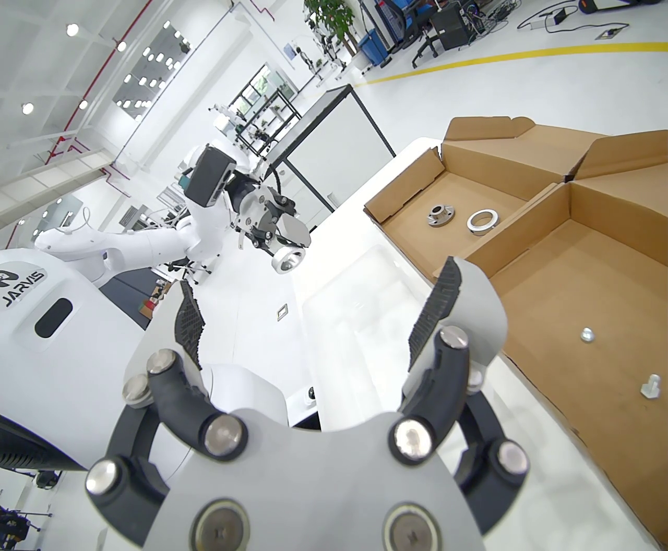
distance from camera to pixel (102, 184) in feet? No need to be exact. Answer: 17
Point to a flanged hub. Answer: (441, 214)
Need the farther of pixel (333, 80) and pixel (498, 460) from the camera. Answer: pixel (333, 80)
